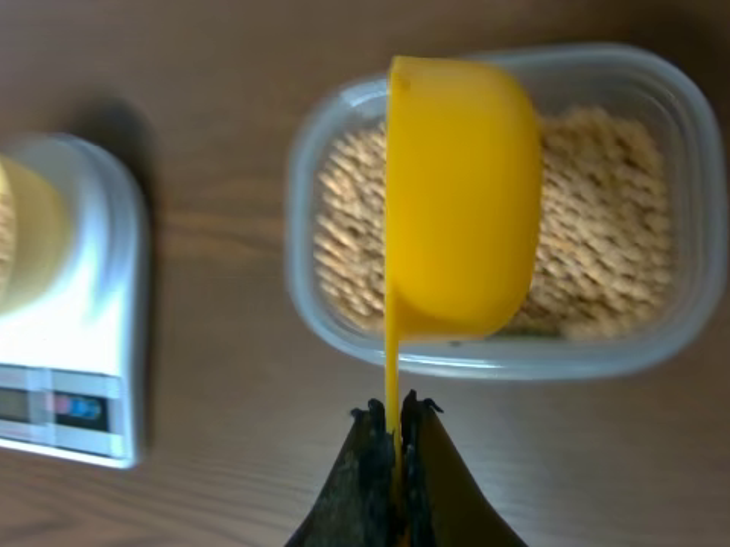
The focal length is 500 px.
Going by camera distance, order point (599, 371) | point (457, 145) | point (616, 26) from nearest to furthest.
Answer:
point (457, 145) < point (599, 371) < point (616, 26)

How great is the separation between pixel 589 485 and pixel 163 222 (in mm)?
301

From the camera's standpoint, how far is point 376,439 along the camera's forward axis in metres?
0.085

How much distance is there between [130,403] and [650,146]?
0.321 meters

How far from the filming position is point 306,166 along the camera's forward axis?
0.710 ft

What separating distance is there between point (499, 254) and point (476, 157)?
0.75 inches

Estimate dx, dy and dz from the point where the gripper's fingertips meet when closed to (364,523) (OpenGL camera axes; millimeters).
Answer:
(-3, 2, 31)

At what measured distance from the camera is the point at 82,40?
0.390 m

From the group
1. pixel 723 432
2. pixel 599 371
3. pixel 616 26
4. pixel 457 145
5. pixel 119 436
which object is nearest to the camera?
pixel 457 145

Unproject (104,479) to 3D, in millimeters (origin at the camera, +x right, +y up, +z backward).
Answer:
(-181, -143, -347)

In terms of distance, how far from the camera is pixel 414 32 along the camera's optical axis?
279 millimetres

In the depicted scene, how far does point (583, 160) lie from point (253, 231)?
19.7 centimetres

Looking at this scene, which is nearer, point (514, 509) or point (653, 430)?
point (653, 430)

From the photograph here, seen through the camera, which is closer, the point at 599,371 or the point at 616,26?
the point at 599,371

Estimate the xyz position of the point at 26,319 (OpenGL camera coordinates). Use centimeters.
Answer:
(-23.7, -3.2, -35.1)

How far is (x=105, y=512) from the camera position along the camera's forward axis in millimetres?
344

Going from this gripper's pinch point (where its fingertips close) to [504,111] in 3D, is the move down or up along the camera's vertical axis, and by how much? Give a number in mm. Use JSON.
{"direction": "up", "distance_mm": 66}

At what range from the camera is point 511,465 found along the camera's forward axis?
241 millimetres

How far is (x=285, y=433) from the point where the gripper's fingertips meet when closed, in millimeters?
212

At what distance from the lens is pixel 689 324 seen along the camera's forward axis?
152mm

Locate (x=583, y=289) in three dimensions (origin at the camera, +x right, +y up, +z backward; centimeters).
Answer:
(8.6, -0.6, -19.1)

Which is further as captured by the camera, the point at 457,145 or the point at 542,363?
the point at 542,363

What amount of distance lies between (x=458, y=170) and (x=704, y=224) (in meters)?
0.110

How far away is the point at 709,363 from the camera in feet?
0.692

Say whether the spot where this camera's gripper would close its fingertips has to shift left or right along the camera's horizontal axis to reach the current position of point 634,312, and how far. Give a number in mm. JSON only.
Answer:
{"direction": "right", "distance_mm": 97}

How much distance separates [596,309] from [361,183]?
0.111 metres

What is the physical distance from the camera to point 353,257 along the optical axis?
0.702ft
